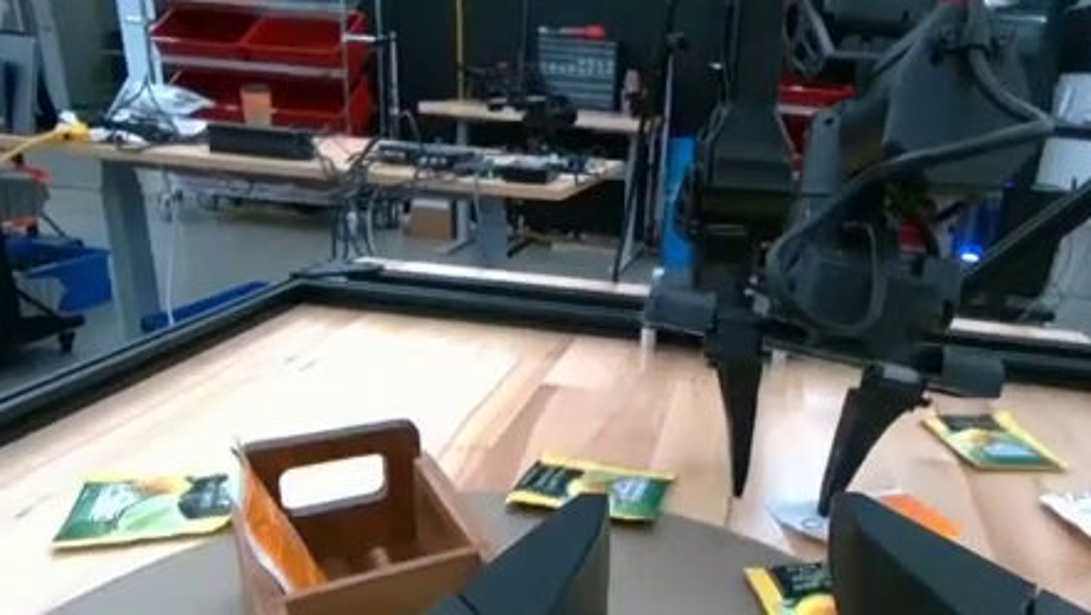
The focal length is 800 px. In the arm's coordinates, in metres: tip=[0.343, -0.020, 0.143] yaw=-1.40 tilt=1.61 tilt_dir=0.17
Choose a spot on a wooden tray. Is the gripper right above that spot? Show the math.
Wooden tray: pixel (383, 544)
Where the gripper would land: below the image
Offset right in the image ≈ -0.110 m
Offset up in the image ≈ 0.204 m
Image right, in the arm's axes = (cos(yaw), sin(yaw)) = (cos(-1.40), sin(-1.40)) = (0.170, -0.985)
Image up, in the arm's axes = (-sin(yaw), cos(yaw)) = (0.985, 0.170)
Move = offset right × image right + offset up × image up = -0.110 × (0.170, -0.985) + 0.204 × (0.985, 0.170) = (0.182, 0.143) m
New position = tip + move = (0.343, -0.020) + (0.182, 0.143) = (0.525, 0.123) m
Distance to move = √(0.182² + 0.143²) = 0.231 m
Lined up (within 0.02 m)? 0.231 ≥ 0.02, so no
